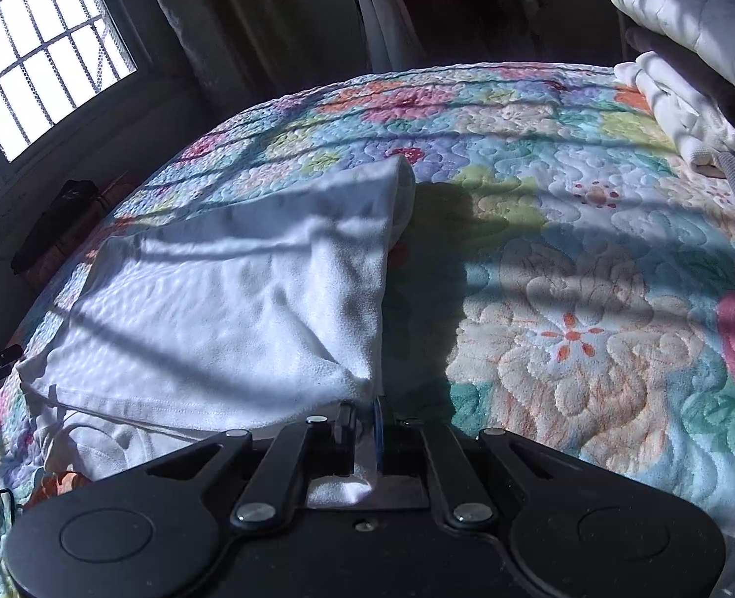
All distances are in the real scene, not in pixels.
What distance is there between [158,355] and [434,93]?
0.573 metres

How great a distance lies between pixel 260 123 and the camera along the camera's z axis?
75.5 cm

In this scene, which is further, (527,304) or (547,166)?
(547,166)

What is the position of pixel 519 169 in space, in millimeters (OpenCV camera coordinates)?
(151, -131, 331)

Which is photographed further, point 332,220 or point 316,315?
point 332,220

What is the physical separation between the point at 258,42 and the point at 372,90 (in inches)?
30.37

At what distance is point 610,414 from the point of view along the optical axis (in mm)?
159

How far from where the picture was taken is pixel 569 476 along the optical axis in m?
0.061

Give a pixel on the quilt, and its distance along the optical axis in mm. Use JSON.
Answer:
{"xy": [589, 325], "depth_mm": 197}

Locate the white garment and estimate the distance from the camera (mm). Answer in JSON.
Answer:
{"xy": [229, 320], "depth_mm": 264}

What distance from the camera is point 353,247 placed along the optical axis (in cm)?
25.8

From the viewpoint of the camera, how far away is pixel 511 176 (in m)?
0.327

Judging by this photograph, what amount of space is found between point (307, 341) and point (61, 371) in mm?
361

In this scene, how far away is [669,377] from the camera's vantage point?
15.5cm

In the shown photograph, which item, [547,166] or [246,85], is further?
[246,85]

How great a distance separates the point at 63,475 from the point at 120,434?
119 millimetres

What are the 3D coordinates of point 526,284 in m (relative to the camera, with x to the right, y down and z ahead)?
(0.108, -0.011, 0.234)

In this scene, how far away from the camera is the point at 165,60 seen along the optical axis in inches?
42.32

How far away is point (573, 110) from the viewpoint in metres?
0.402
